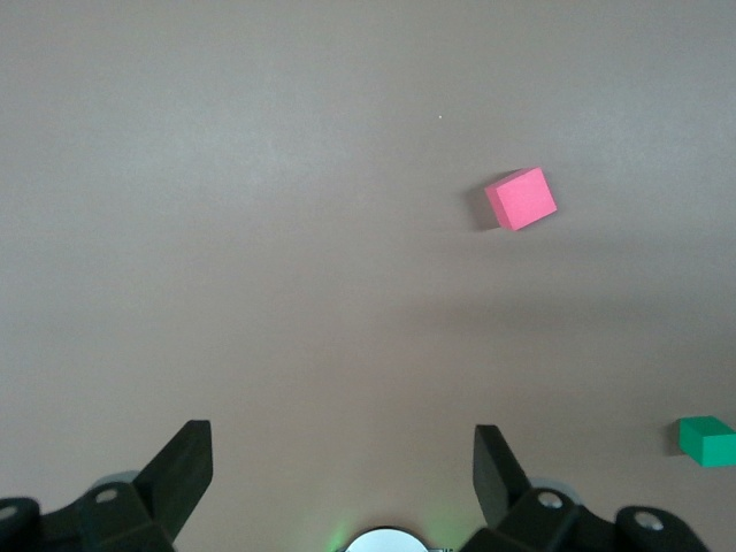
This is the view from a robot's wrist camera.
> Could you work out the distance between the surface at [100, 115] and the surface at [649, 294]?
80.3 cm
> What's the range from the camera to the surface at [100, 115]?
59.8 cm
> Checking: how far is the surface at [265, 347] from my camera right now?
66.2 cm
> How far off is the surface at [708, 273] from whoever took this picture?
62.5 cm
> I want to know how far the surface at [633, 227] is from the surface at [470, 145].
25.4 cm
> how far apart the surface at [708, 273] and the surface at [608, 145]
23.6 cm
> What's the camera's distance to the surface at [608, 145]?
59.2 cm
